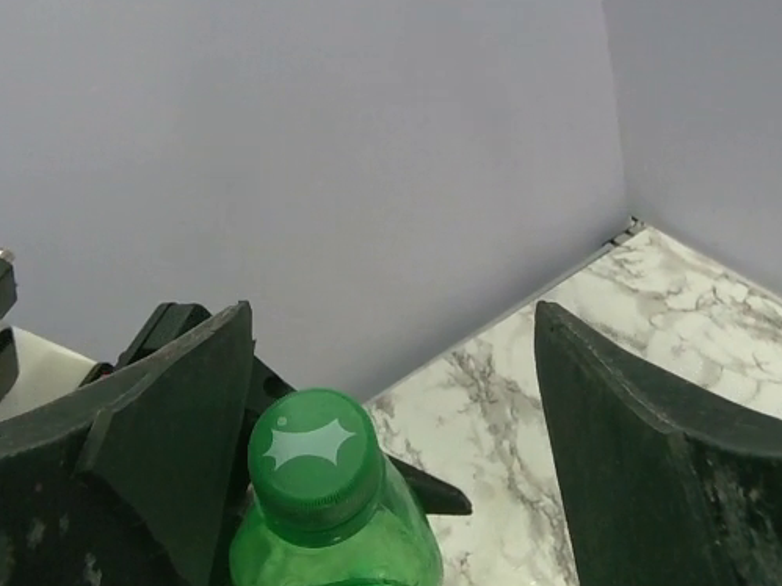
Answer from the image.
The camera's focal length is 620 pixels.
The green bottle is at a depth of 14 cm.
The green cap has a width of 3 cm.
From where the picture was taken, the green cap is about 13 cm away.
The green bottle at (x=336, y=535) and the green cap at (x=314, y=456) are 2 cm apart.
